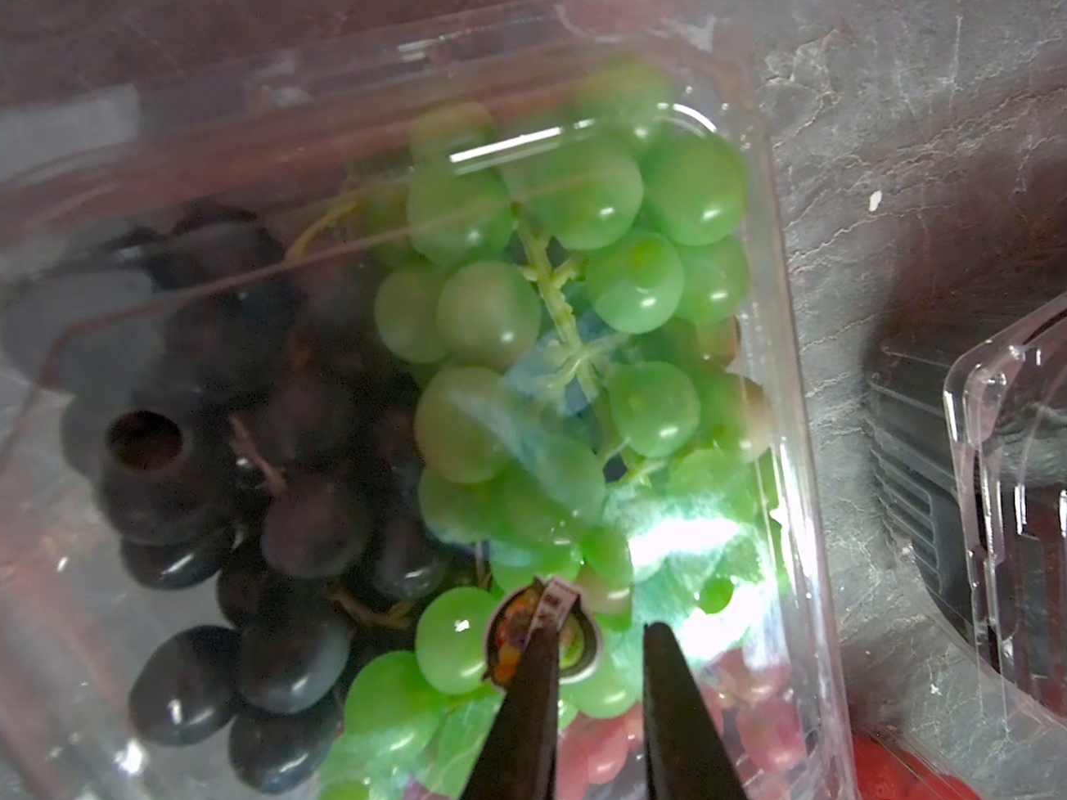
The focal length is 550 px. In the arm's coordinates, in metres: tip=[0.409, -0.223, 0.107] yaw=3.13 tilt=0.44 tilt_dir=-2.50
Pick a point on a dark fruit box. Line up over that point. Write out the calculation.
Dark fruit box: at (502, 210)
Spot straight below the gripper: (598, 641)
Error right in the image ≈ -0.011 m
Error up in the image ≈ 0.070 m
Image right, in the arm's axes = (cos(yaw), sin(yaw)) = (cos(3.13), sin(3.13)) = (-1.000, 0.012)
Image up, in the arm's axes = (-sin(yaw), cos(yaw)) = (-0.012, -1.000)
Move = error right · image right + error up · image up = -0.011 · (-1.000, 0.012) + 0.070 · (-0.012, -1.000) = (0.010, -0.070) m
Goal = tip + move = (0.409, -0.223) + (0.010, -0.070) = (0.419, -0.293) m
Length of the move = √(0.010² + (-0.070)²) = 0.071 m
Lined up before the move (within 0.02 m)? 0.071 ≥ 0.02, so no
